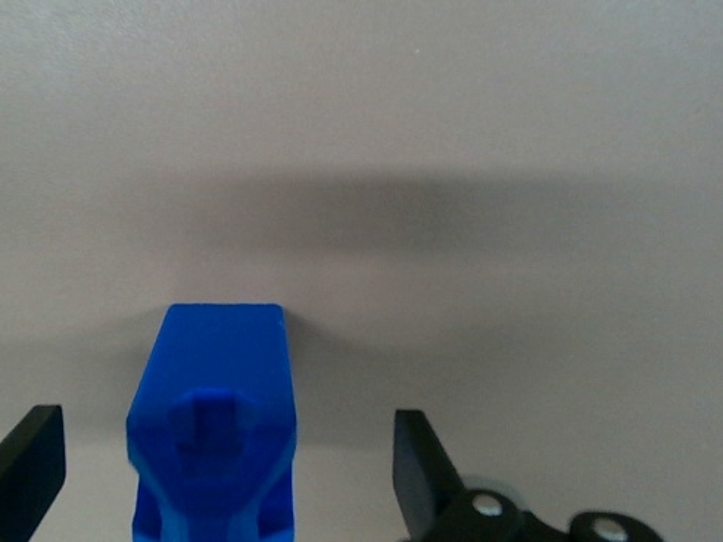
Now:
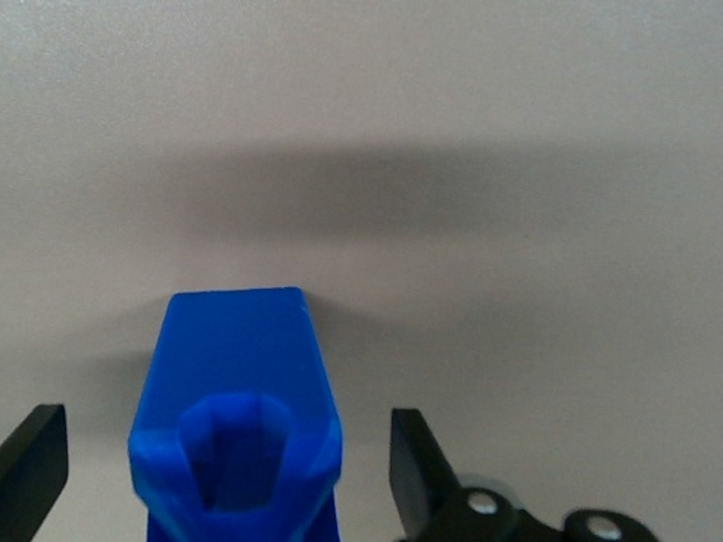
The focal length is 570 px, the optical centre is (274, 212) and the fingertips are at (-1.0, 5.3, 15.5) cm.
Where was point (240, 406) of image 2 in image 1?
[218, 400]
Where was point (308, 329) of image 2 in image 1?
[283, 340]
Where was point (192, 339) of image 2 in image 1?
[183, 343]
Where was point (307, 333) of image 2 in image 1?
[281, 344]
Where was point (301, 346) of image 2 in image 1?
[274, 355]
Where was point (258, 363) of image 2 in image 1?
[237, 366]
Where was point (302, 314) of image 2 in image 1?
[279, 328]
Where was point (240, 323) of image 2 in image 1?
[226, 332]
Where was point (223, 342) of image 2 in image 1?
[209, 347]
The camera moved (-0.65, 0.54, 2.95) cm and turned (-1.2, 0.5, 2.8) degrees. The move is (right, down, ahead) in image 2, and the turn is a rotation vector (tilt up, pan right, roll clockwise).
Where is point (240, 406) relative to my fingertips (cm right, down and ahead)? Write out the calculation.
Same point in image 1: (218, 400)
Lens distortion: small
With the camera's turn undone = (218, 400) rotated by (1.2, -0.5, -2.8) degrees = (222, 390)
Disparity in x = 222 - 240 = -18 px
Pixels from centre = 222 - 274 = -52 px
Depth = (focal length * move right - pixels from centre * move ahead) / disparity = (570 * (-0.65) - (-52) * 2.95) / (-18) = (-370.5 - (-153.4)) / (-18) = -217.1 / (-18) = 12.1 cm
Right of the camera = (x - centre x) * depth / focal length = (240 - 274) * 12.1 / 570 = -0.7 cm
Down from the camera = (y - centre y) * depth / focal length = (406 - 212) * 12.1 / 570 = 4.1 cm
From the fingertips = (right, down, depth) - fingertips = (-0.7, 4.1, 12.1) - (-1.0, 5.3, 15.5) = (0.3, -1.2, -3.4) cm
Between the fingers? maybe
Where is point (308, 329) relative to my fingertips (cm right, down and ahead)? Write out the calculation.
Same point in image 1: (283, 340)
Lens distortion: small
With the camera's turn undone = (283, 340) rotated by (1.2, -0.5, -2.8) degrees = (284, 327)
Disparity in x = 284 - 308 = -24 px
Pixels from centre = 284 - 274 = 10 px
Depth = (focal length * move right - pixels from centre * move ahead) / disparity = (570 * (-0.65) - 10 * 2.95) / (-24) = (-370.5 - 29.5) / (-24) = -400 / (-24) = 16.7 cm
Right of the camera = (x - centre x) * depth / focal length = (308 - 274) * 16.7 / 570 = 1.0 cm
Down from the camera = (y - centre y) * depth / focal length = (329 - 212) * 16.7 / 570 = 3.4 cm
From the fingertips = (right, down, depth) - fingertips = (1.0, 3.4, 16.7) - (-1.0, 5.3, 15.5) = (2.0, -1.9, 1.2) cm
Between the fingers? maybe
